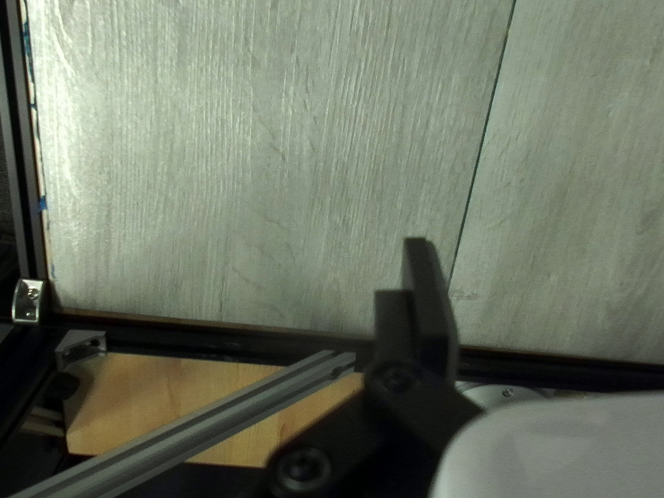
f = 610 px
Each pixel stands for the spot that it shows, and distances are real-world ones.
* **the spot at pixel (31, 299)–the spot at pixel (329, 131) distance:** 26.5 centimetres
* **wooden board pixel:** (147, 395)
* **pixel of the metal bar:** (152, 441)
